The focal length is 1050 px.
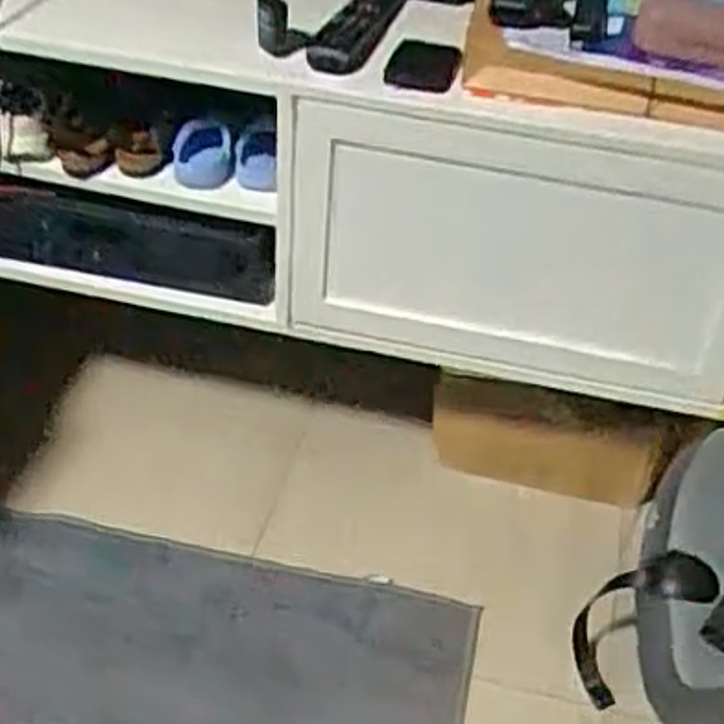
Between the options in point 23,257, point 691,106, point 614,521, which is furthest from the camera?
point 614,521

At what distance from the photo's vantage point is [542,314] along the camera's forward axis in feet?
4.102

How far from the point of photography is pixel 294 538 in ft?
5.821

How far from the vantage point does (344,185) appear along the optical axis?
1.206 m

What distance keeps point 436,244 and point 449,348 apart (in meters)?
0.151

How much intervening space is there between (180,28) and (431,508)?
0.837 metres

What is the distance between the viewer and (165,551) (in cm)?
145.1

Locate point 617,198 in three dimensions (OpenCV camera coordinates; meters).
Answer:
(0.274, -0.173, 1.137)

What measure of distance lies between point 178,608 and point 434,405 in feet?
1.665

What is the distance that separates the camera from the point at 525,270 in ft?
4.014

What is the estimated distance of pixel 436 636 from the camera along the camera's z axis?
51.95 inches

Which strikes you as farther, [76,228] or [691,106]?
[76,228]

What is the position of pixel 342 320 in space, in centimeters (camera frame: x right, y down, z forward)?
(-2.4, -5.0, 131.9)

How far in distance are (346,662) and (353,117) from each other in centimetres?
66.3

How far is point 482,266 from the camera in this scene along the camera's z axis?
1.237 metres

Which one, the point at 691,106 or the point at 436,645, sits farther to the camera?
the point at 436,645

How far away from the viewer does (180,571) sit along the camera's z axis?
1.438m

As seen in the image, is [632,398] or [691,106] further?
[632,398]

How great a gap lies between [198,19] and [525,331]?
0.529 m

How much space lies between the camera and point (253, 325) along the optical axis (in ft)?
4.514

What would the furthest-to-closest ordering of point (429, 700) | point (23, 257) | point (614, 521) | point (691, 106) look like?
1. point (614, 521)
2. point (23, 257)
3. point (429, 700)
4. point (691, 106)

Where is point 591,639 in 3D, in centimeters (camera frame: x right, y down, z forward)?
(29.5, 35.7, 131.2)

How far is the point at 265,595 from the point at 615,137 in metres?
0.729
